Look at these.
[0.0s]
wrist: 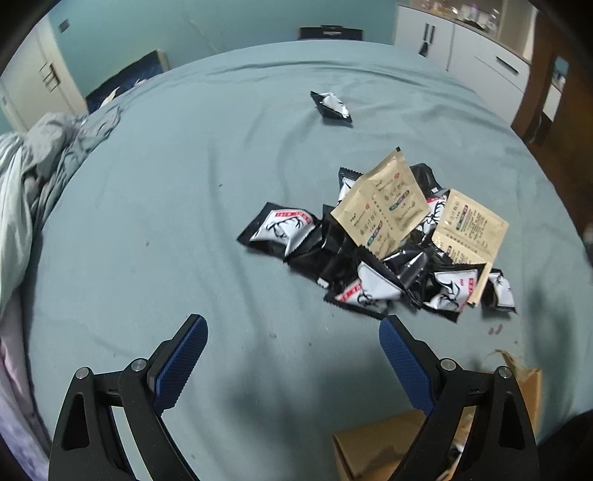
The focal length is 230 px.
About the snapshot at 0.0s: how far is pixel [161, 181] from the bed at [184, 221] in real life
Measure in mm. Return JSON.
{"estimate_mm": 89}
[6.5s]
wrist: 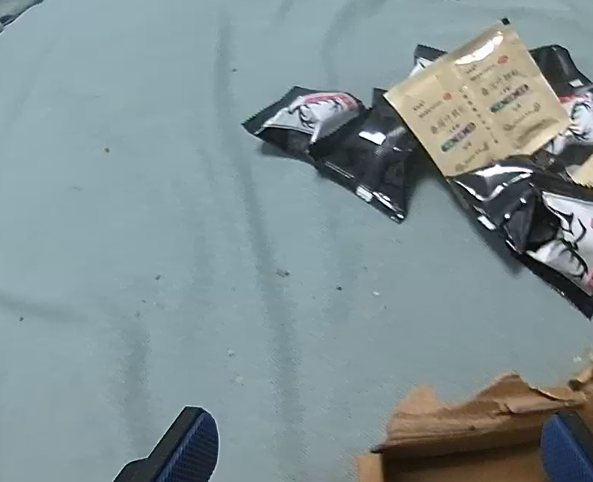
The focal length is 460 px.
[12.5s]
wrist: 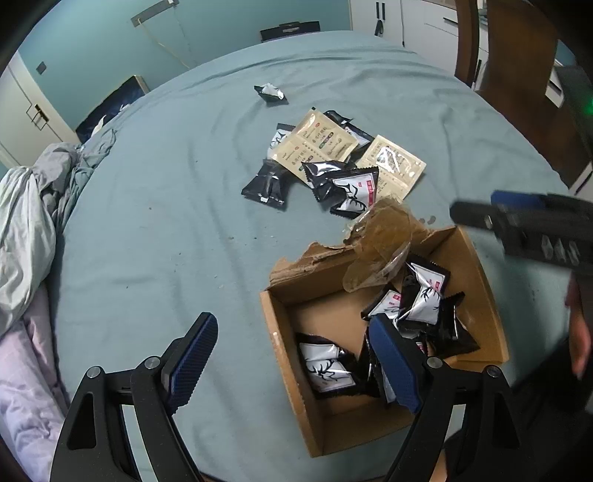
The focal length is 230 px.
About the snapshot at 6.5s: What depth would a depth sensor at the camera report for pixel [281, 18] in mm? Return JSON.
{"estimate_mm": 351}
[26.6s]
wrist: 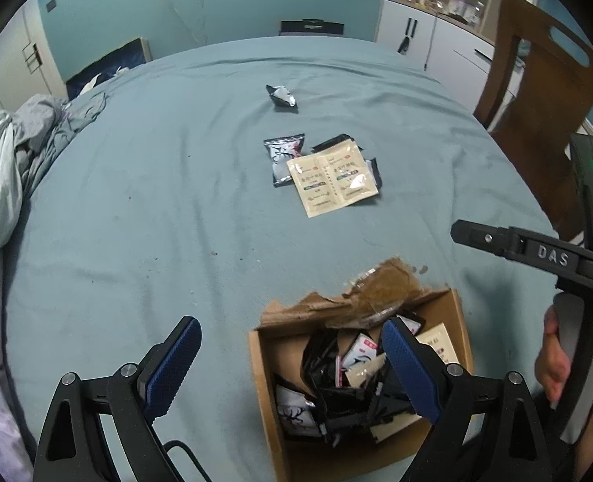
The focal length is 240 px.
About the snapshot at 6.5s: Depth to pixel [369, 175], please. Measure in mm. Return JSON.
{"estimate_mm": 245}
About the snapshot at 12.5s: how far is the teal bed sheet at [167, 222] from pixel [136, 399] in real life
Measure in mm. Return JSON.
{"estimate_mm": 286}
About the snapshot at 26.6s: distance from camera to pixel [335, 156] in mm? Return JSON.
{"estimate_mm": 288}
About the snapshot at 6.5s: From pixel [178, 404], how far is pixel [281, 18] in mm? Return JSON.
{"estimate_mm": 297}
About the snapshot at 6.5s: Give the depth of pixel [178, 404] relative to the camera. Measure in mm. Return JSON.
{"estimate_mm": 215}
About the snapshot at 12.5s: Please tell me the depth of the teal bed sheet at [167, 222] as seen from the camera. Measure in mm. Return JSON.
{"estimate_mm": 287}
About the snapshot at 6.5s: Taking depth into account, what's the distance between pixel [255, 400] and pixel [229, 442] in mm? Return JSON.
{"estimate_mm": 24}
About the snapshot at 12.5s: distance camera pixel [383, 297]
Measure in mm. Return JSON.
{"estimate_mm": 194}
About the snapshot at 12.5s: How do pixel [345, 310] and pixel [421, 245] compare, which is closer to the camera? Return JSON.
{"estimate": "pixel [421, 245]"}
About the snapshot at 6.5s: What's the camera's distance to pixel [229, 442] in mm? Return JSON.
{"estimate_mm": 203}
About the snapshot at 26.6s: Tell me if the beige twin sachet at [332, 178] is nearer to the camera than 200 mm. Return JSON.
{"estimate": false}
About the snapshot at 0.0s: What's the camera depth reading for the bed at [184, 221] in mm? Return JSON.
{"estimate_mm": 224}
